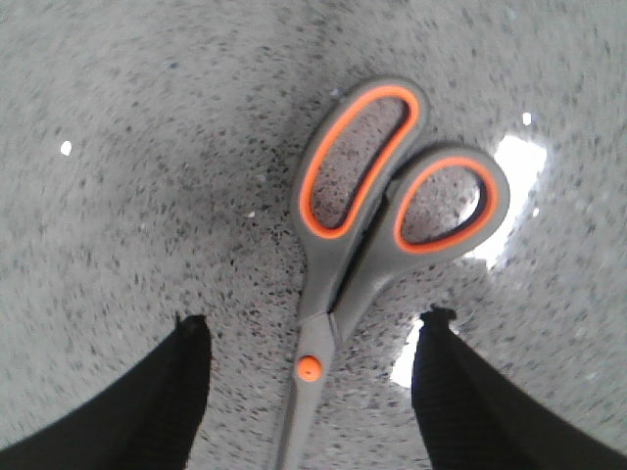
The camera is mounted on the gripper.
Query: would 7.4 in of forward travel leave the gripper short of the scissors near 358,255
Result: no
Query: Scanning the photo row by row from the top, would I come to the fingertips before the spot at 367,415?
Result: yes
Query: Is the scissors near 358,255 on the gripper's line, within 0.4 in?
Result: no
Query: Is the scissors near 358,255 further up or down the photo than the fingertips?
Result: up
